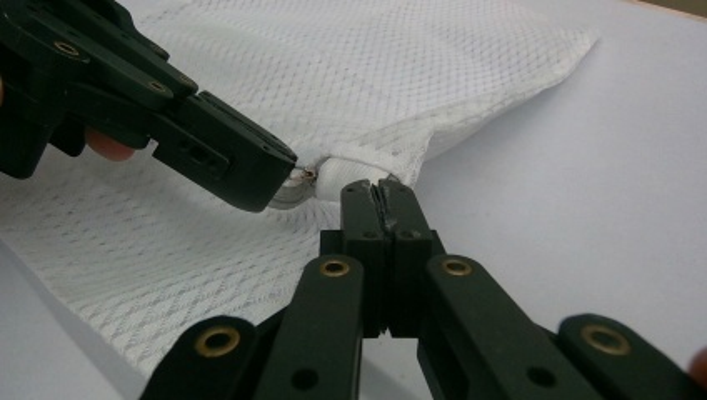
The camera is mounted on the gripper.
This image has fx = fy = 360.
Question: What's the camera's distance to pixel [209, 120]?
Options: 23.2 centimeters | 12.3 centimeters | 6.6 centimeters
Answer: 12.3 centimeters

Question: What's the camera's distance to pixel [492, 134]?
Options: 20.8 centimeters | 150.6 centimeters | 77.9 centimeters | 40.3 centimeters
Answer: 20.8 centimeters

Question: What's the camera's distance to pixel [19, 149]?
Options: 23.8 centimeters | 46.0 centimeters | 12.3 centimeters
Answer: 12.3 centimeters

Question: What's the camera's distance to pixel [72, 139]?
Options: 39.2 centimeters | 8.3 centimeters | 13.9 centimeters | 23.3 centimeters
Answer: 13.9 centimeters

Question: What's the camera's distance to pixel [277, 132]?
Options: 10.7 centimeters | 20.1 centimeters | 3.0 centimeters | 5.7 centimeters
Answer: 20.1 centimeters

Question: What's the camera's distance to pixel [154, 214]?
Options: 157.3 centimeters | 16.7 centimeters | 74.5 centimeters | 35.2 centimeters
Answer: 16.7 centimeters

Question: Report the depth value at pixel [95, 309].
Options: 8.3 centimeters | 5.0 centimeters | 13.7 centimeters | 22.6 centimeters
Answer: 13.7 centimeters

Question: Compute the norm of the vector from pixel [209, 120] to pixel [492, 134].
Options: 15.5 centimeters | 33.9 centimeters
Answer: 15.5 centimeters

